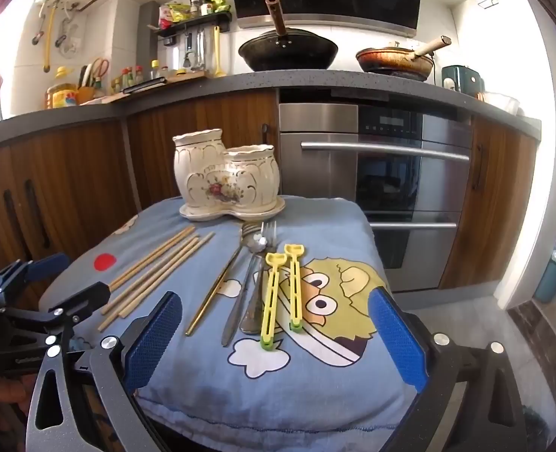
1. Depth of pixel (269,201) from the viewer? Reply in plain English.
The range from the camera to pixel (269,201) is 36.6 centimeters.
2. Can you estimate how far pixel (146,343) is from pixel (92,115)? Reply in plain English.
The vector from pixel (92,115) to pixel (146,343) has a length of 62.3 centimeters.
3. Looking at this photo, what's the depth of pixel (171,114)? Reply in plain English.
The distance between the lens and pixel (171,114) is 54.5 centimeters.
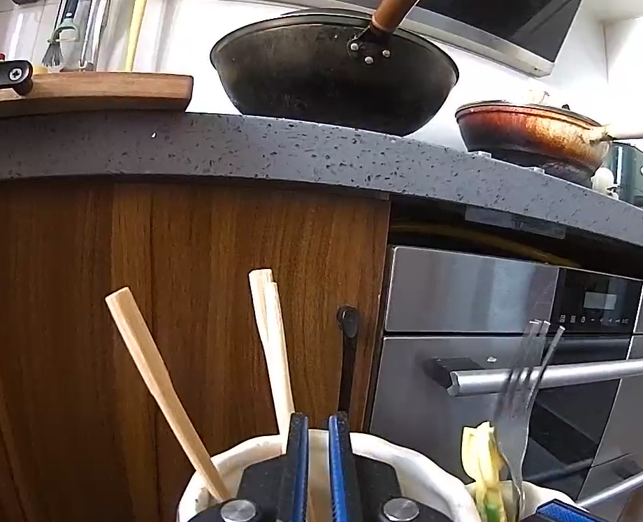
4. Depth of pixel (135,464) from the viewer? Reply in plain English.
The range from the camera to pixel (135,464) is 31.3 centimeters.
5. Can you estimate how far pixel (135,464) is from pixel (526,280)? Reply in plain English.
The vector from pixel (526,280) to pixel (135,464) has a length of 40.7 centimeters.
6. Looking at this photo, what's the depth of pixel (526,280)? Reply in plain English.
The distance between the lens and pixel (526,280) is 39.9 centimeters.
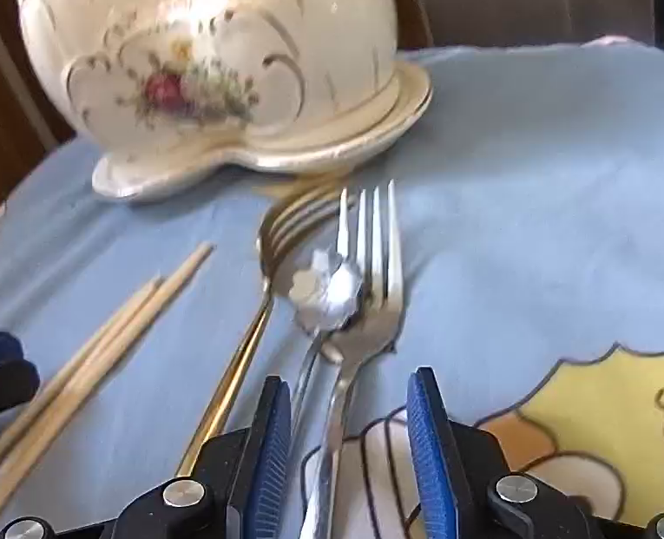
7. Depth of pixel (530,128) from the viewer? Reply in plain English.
The range from the camera to pixel (530,128) is 21.9 centimeters.
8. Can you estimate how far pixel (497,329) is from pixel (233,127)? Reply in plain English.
The vector from pixel (233,127) to pixel (497,329) has a length of 14.5 centimeters.
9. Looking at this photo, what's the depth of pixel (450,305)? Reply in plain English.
The distance between the lens and pixel (450,305) is 16.4 centimeters.
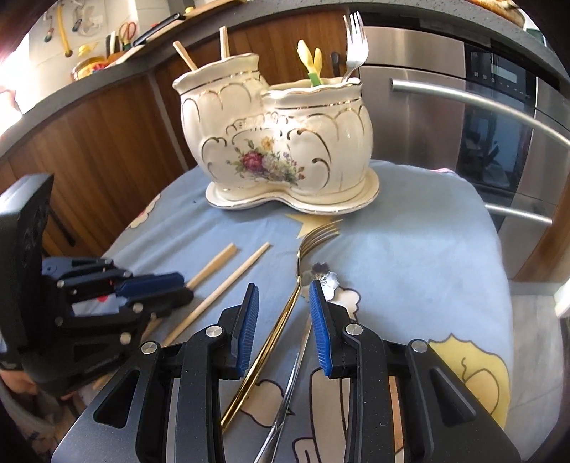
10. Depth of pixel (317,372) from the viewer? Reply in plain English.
The range from the camera to pixel (317,372) is 10.7 centimeters.
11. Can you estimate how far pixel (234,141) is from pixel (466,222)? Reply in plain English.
The vector from pixel (466,222) to pixel (234,141) has a length of 22.6 centimeters.
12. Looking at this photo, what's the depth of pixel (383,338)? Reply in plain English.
The distance between the lens and pixel (383,338) is 11.3 centimeters.
